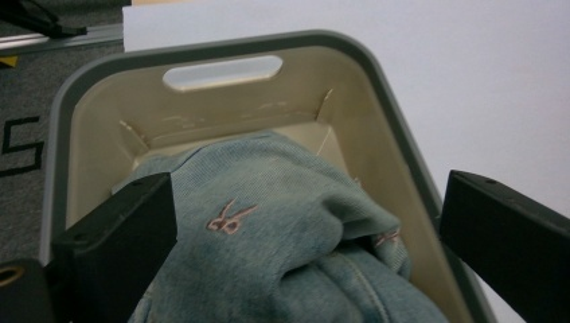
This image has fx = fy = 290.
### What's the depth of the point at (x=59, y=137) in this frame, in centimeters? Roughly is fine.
15

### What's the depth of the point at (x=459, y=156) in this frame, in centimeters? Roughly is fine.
27

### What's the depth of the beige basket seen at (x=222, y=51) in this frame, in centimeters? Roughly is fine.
19

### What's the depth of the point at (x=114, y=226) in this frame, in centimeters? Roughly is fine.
6

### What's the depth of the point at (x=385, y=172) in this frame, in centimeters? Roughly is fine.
19

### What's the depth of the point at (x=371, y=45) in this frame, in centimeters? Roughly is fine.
32

